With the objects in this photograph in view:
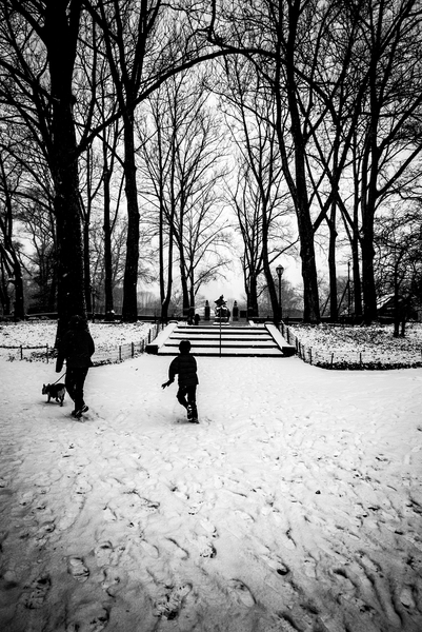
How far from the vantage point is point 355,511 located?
3479 millimetres

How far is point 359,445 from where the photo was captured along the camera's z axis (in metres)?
5.04

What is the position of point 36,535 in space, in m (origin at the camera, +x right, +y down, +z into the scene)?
(-1.59, 2.00, 2.85)

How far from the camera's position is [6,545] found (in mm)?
2691

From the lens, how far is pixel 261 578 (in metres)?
2.55

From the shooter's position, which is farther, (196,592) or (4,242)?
(4,242)

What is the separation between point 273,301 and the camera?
71.2ft

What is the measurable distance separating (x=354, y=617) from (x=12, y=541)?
2.82m

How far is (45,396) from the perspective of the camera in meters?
7.39

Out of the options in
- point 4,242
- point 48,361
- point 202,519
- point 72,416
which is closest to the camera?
point 202,519

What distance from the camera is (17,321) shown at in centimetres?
2134

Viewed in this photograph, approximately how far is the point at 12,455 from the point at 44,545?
2049mm

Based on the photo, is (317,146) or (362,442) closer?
(362,442)

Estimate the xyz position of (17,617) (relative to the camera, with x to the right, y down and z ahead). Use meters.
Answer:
(-1.27, 1.97, 2.04)

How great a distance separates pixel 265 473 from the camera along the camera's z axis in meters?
4.25

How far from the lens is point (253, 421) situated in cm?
624

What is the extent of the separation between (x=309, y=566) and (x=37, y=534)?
246 centimetres

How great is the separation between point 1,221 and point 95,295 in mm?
10085

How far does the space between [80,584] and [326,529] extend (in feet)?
7.63

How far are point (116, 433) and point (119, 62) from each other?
52.0 feet

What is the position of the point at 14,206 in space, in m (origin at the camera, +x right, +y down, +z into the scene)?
(-16.62, -9.20, 26.41)

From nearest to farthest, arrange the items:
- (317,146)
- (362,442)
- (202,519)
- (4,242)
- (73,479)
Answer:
(202,519) < (73,479) < (362,442) < (317,146) < (4,242)

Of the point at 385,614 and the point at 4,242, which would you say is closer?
the point at 385,614
